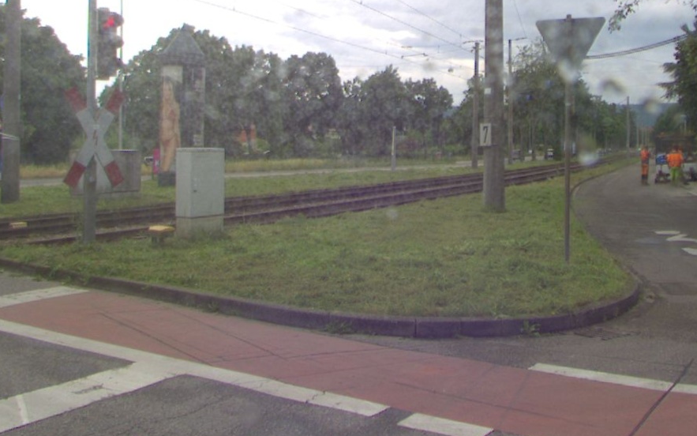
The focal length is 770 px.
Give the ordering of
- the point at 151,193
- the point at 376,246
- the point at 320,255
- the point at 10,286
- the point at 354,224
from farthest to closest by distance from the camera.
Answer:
the point at 151,193 → the point at 354,224 → the point at 376,246 → the point at 320,255 → the point at 10,286

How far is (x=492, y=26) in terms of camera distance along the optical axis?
57.5 feet

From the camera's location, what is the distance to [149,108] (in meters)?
69.7

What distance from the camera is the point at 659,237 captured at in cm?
1448

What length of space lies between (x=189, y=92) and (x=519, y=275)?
19.2 m

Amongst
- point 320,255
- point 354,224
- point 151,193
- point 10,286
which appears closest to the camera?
point 10,286

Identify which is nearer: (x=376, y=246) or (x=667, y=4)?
(x=376, y=246)

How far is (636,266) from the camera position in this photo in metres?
10.9

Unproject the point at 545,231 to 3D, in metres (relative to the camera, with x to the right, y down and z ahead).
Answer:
(3.23, 0.19, 12.66)

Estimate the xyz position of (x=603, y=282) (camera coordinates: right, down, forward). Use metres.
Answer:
(2.78, 0.67, 8.49)

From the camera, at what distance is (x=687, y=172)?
122ft

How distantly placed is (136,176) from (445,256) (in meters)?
14.1

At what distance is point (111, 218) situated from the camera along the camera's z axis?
55.8 ft

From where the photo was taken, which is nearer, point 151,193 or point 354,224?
point 354,224

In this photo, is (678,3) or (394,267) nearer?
(394,267)

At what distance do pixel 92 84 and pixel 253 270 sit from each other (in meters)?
58.7

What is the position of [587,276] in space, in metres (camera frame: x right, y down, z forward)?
(2.69, 0.63, 8.76)

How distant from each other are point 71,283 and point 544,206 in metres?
14.1

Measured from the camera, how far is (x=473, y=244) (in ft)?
37.1

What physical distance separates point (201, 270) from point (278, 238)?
3.34 m

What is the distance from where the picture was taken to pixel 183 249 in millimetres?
10822

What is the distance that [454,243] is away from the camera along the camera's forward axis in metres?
11.5

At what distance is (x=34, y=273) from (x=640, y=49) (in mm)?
48081
